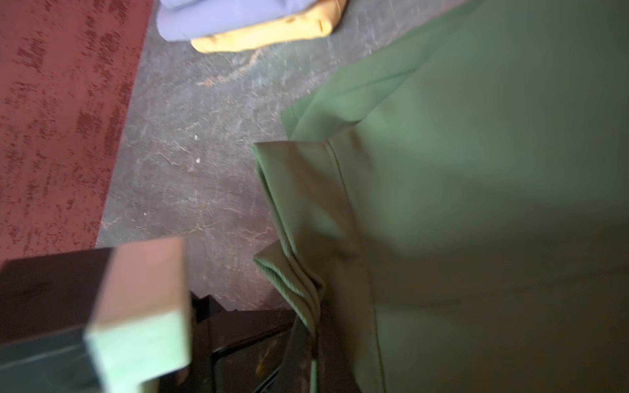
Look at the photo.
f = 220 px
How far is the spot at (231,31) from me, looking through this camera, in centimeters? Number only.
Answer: 21.6
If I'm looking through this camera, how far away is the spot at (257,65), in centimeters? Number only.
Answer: 22.5
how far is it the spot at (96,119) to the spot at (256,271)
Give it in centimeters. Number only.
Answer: 44.9
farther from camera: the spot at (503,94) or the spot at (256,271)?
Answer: spot at (256,271)
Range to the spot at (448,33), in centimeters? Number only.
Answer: 12.6
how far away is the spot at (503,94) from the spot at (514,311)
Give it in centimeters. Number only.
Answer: 9.6
